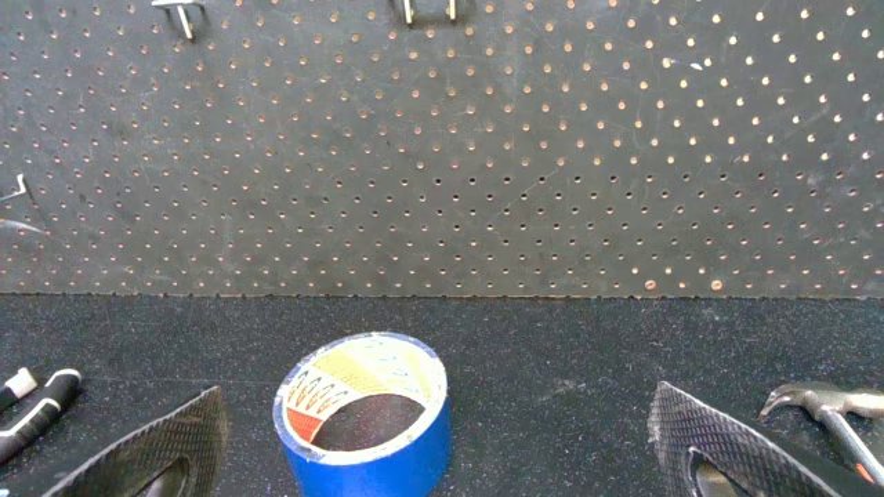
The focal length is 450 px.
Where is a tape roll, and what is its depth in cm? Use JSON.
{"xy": [361, 402], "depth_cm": 29.7}
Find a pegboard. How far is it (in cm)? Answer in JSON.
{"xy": [572, 147], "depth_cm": 31.7}
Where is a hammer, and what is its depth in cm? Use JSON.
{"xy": [821, 398], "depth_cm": 26.3}
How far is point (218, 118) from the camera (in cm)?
33.4
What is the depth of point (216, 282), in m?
0.403
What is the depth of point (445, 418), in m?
0.243
